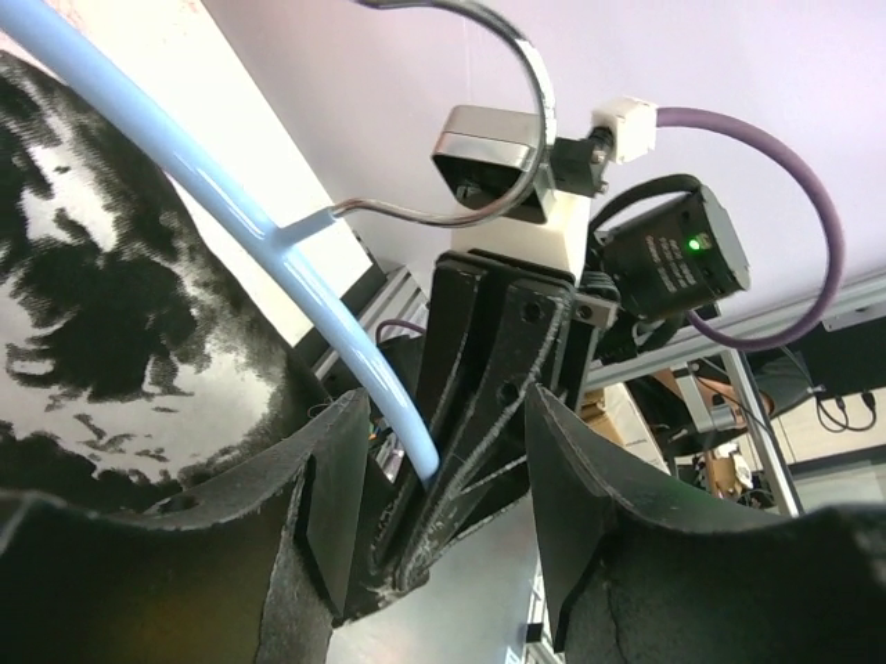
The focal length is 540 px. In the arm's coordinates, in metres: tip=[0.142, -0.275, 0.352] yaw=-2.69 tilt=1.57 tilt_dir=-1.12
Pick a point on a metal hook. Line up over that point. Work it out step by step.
Metal hook: pixel (543, 103)
Going straight down, the gripper lands: left of the picture
Error right in the picture ≈ -0.006 m (measured parallel to the ground, though from here the point appears right of the landing spot)
Error up in the picture ≈ 0.103 m
Picture right, in the arm's axes = (cos(yaw), sin(yaw)) = (cos(-2.69), sin(-2.69)) = (-0.900, -0.436)
Picture up, in the arm's axes = (-sin(yaw), cos(yaw)) = (0.436, -0.900)
Move = error right * picture right + error up * picture up = -0.006 * (-0.900, -0.436) + 0.103 * (0.436, -0.900) = (0.050, -0.090) m
Goal = tip + move = (0.142, -0.275) + (0.050, -0.090) = (0.192, -0.365) m
Length of the move = sqrt(0.050^2 + (-0.090)^2) = 0.103 m
Lined up to begin with (within 0.02 m)? 0.103 >= 0.02, so no
